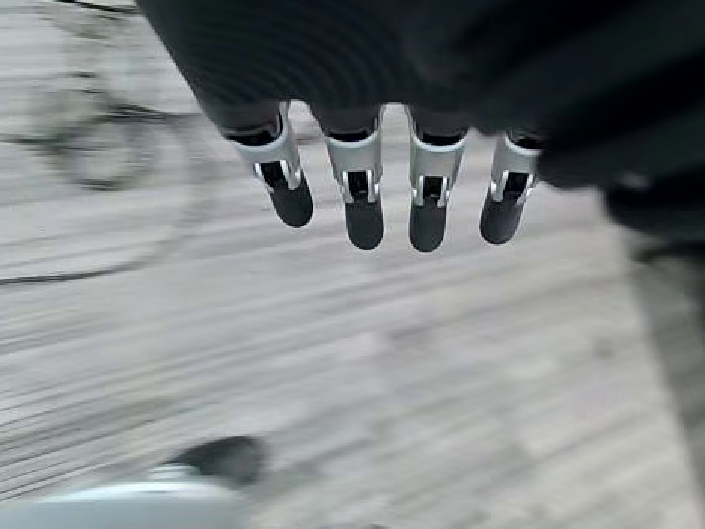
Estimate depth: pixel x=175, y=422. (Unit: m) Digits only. 0.574
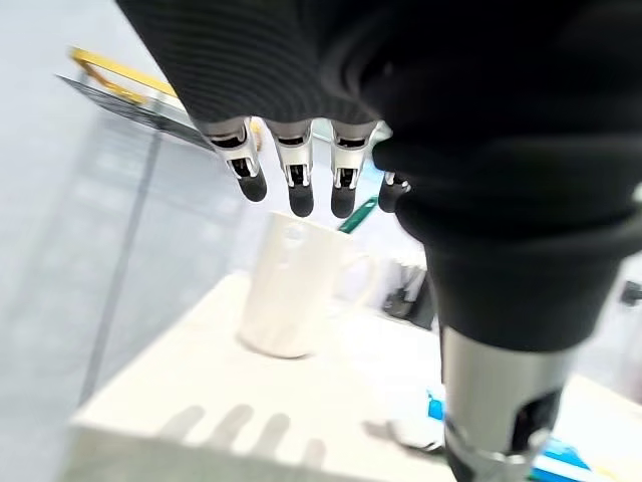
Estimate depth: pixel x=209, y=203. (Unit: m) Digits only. 0.621
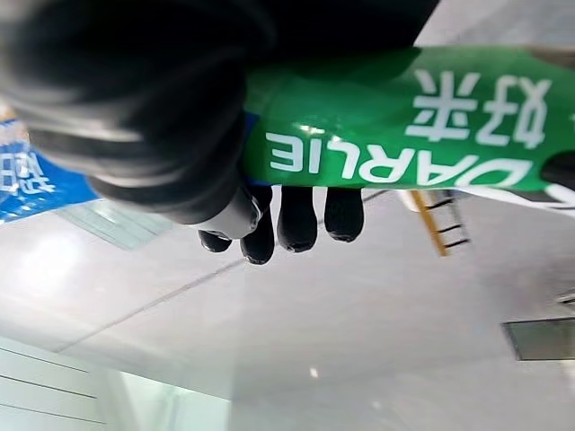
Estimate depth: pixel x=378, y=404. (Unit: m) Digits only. 1.139
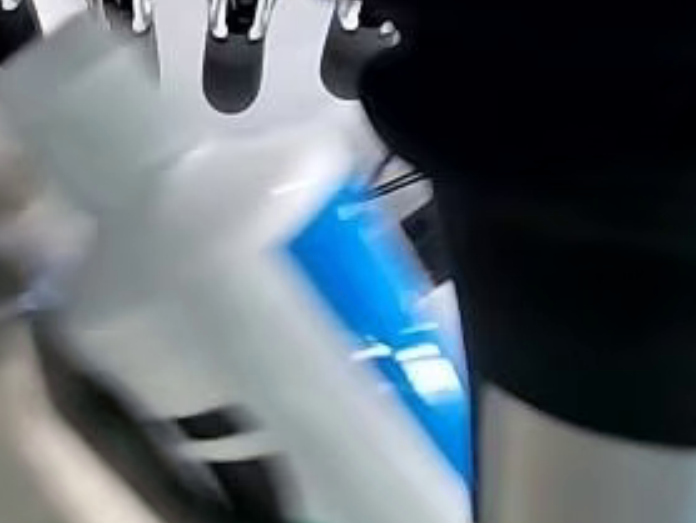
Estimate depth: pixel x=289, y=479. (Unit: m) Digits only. 0.136
